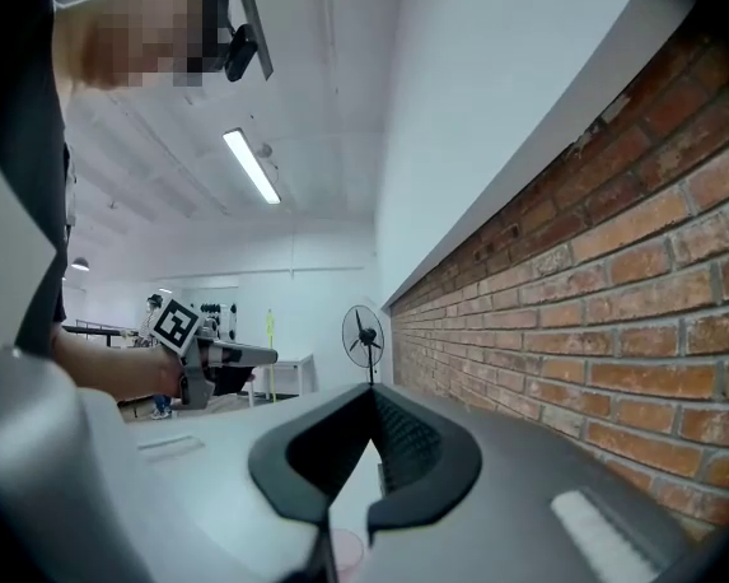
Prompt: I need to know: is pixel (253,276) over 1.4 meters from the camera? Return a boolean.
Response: True

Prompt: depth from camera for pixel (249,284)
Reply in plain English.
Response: Close to 3.06 meters.

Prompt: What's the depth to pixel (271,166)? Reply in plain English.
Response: The camera is 2.12 meters from pixel (271,166).

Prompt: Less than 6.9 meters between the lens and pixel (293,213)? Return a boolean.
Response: True

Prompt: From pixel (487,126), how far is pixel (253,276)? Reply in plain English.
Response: Estimated: 3.55 meters.

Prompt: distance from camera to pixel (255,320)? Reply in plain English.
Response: Close to 2.96 meters.

